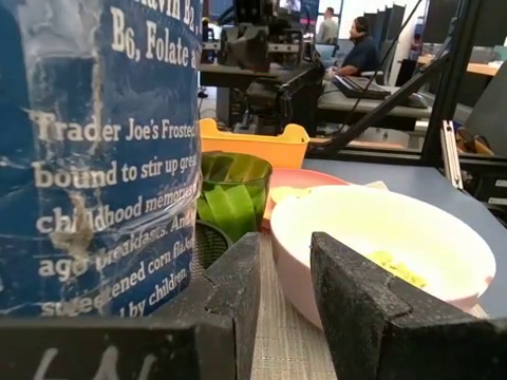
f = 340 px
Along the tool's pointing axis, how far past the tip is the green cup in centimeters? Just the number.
28.0

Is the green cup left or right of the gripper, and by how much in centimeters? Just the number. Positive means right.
-3.4

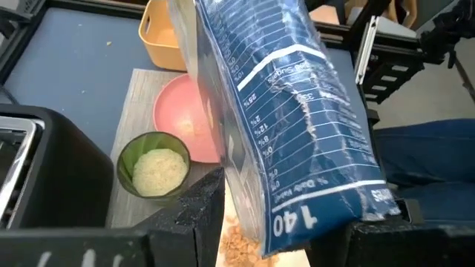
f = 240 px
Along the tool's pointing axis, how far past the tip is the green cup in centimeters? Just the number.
20.8

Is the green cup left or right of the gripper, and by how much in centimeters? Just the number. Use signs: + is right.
-12.7

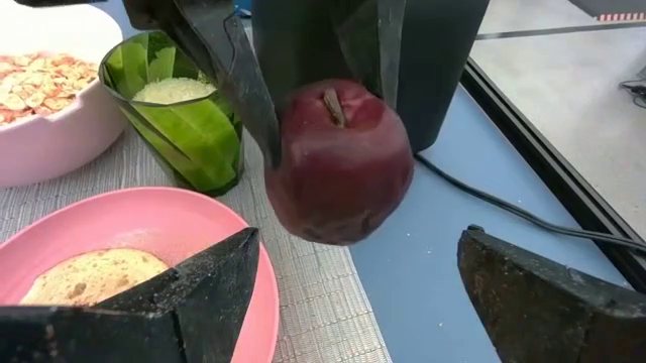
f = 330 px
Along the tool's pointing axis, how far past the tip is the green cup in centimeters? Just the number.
11.0

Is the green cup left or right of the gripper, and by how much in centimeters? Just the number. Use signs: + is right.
-9.7

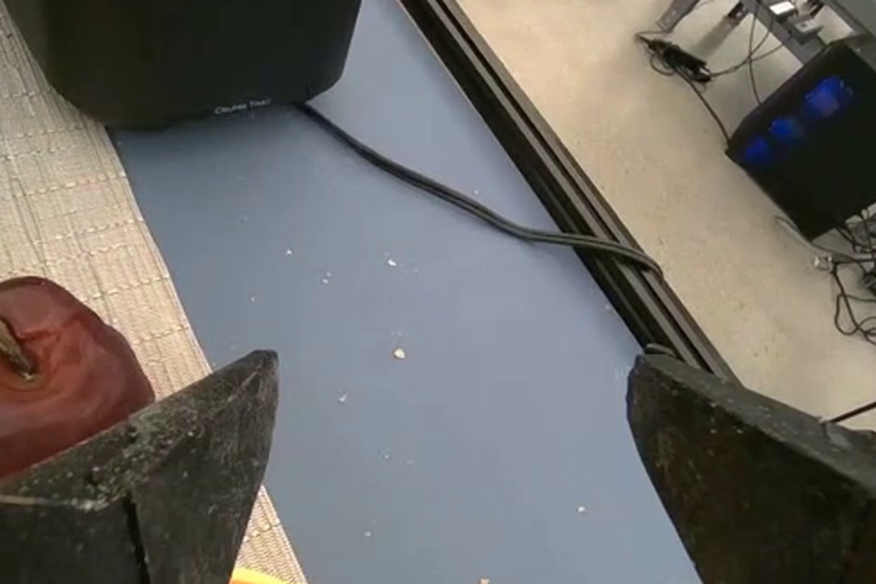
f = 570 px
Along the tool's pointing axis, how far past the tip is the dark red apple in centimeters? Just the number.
3.1

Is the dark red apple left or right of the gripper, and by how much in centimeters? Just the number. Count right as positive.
-10.8

